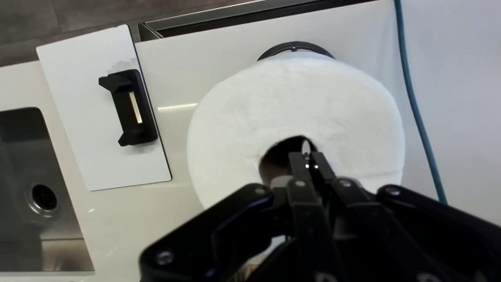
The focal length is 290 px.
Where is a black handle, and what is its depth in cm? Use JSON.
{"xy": [131, 109], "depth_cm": 54.1}
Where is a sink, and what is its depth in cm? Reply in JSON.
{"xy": [35, 187], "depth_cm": 69.9}
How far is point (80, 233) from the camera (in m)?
0.690
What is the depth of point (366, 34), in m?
0.452
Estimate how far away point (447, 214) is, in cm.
10.5
